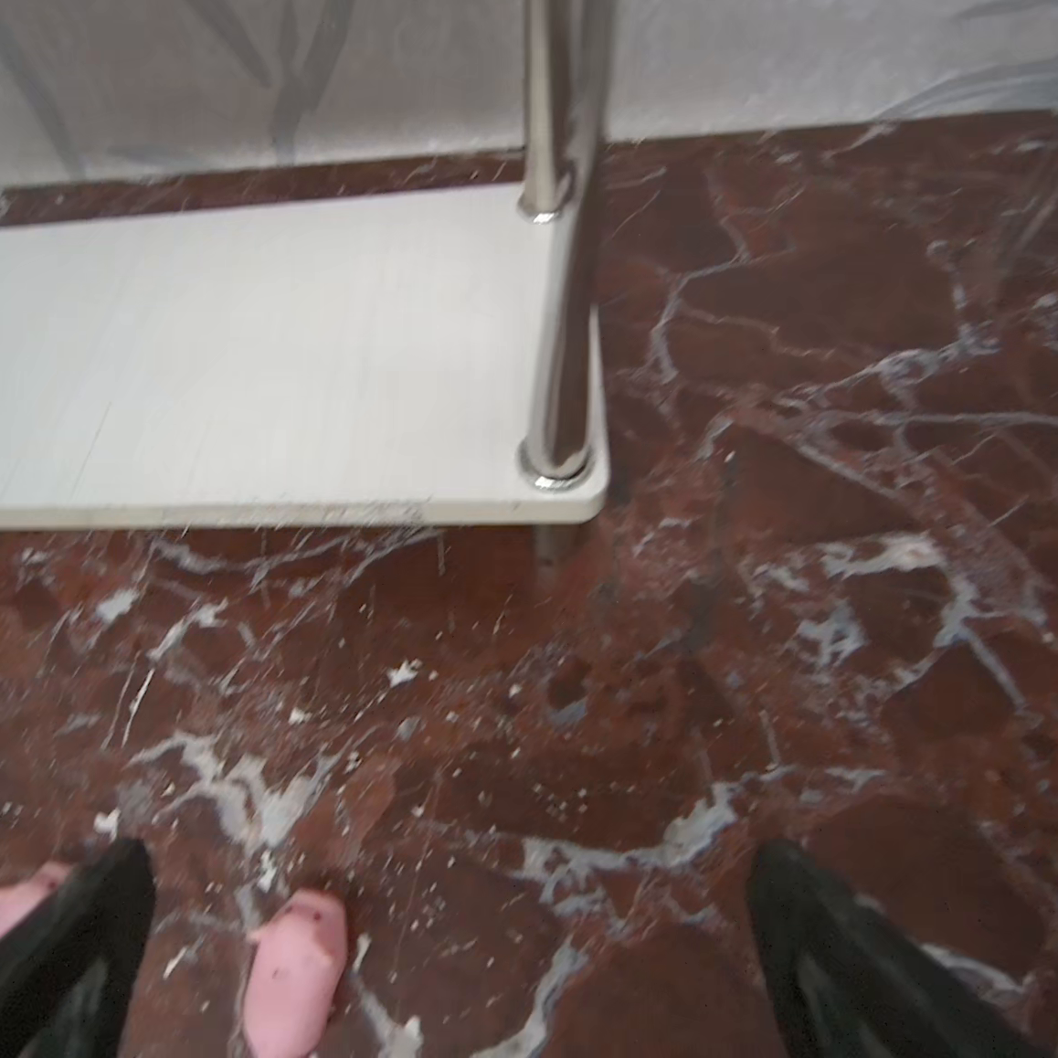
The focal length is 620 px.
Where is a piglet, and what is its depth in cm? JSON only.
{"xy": [298, 964], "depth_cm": 21.3}
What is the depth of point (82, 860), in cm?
26.2
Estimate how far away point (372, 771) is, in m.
0.264
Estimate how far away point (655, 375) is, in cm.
35.0
